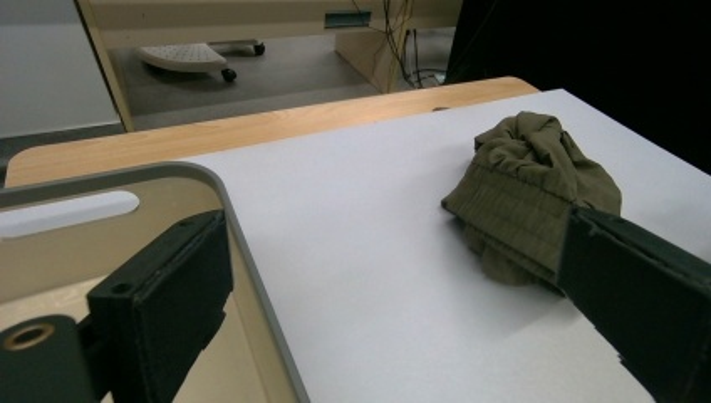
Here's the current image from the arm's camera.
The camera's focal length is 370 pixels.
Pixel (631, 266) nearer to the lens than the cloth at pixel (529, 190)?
yes
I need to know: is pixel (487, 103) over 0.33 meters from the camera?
yes
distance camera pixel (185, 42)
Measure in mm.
Close to 1296 millimeters.
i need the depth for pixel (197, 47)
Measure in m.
1.745 meters or so.
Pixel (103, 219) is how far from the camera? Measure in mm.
Close to 252 millimeters.
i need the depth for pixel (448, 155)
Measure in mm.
About 463 millimeters from the camera.
